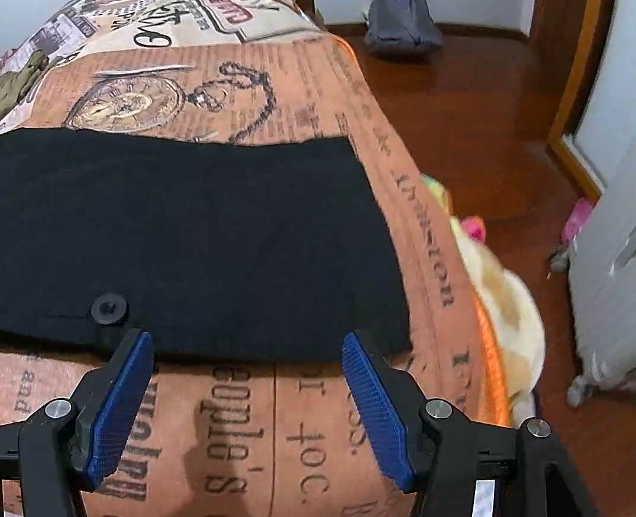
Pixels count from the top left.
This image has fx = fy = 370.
the depth at the black button at [109, 309] in cm?
14.1
Check the photo: how much farther is the point at [274, 66] than the pants at [138, 223] in cm?
20.0
depth from camera for the printed bedspread at [257, 81]
[cm]
36.0
The point at [457, 142] farther than the blanket at [257, 424] by in cm?
96.1
